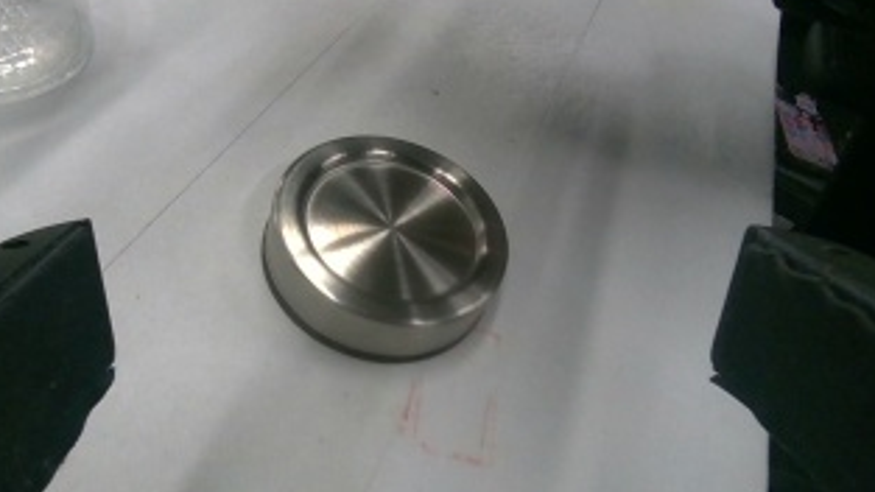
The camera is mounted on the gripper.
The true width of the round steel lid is 0.067 m.
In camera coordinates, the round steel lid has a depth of 0.177 m.
